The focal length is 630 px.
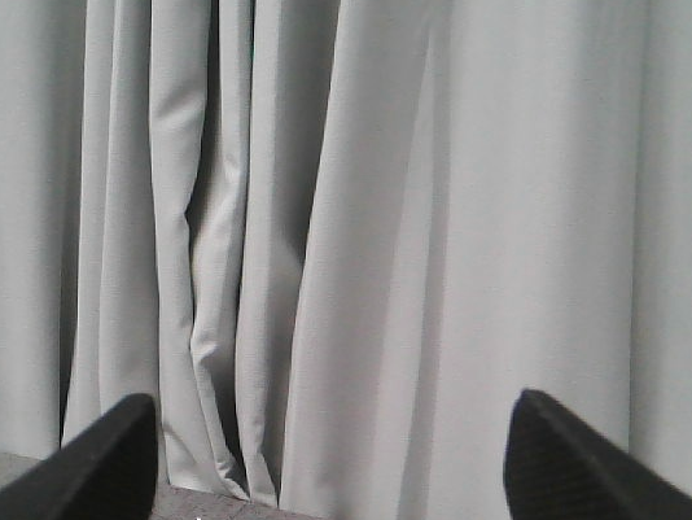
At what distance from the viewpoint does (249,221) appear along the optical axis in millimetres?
548

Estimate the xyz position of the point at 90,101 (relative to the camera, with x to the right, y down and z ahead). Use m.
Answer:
(-0.232, -0.144, 0.580)

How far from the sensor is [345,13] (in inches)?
20.60

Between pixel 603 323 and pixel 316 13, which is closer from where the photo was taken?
pixel 603 323

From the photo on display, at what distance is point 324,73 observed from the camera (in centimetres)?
56.3

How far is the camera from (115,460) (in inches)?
3.49

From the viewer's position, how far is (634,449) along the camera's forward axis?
0.52 meters

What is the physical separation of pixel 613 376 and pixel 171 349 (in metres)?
0.38

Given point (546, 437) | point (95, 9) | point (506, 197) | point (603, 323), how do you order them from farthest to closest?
1. point (95, 9)
2. point (506, 197)
3. point (603, 323)
4. point (546, 437)

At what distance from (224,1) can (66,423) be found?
16.94 inches

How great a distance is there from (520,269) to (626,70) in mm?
172

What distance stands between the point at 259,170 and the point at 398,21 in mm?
174

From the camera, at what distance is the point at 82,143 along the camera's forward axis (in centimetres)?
58.6

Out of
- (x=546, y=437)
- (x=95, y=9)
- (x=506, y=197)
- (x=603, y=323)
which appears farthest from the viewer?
(x=95, y=9)

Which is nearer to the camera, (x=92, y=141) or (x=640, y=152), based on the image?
(x=640, y=152)

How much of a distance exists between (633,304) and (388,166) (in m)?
0.23

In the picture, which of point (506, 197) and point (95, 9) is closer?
point (506, 197)

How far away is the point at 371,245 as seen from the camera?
0.56 metres

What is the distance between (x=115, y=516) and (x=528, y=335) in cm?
46.7

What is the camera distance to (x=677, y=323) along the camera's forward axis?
0.51 meters

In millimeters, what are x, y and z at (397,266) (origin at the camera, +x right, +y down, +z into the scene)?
(46, 6, 570)

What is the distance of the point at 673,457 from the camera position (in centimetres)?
50.9

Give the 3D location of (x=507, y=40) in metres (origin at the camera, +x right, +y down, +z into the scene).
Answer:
(0.135, -0.183, 0.535)
